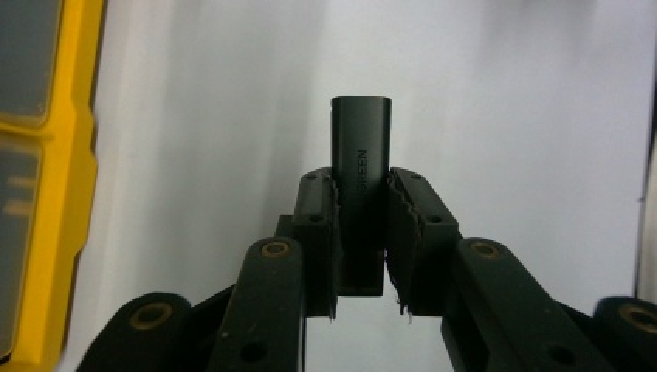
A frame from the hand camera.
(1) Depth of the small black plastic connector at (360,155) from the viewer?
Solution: The camera is 9.0 cm from the small black plastic connector at (360,155).
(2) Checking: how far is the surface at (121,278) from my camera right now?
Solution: It's roughly 20.2 cm from the lens.
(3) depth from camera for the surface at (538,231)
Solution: The depth is 20.1 cm.
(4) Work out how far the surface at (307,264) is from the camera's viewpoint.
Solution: I'd estimate 7.3 cm.
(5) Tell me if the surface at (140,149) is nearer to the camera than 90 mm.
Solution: nope
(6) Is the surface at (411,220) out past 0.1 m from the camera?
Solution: nope
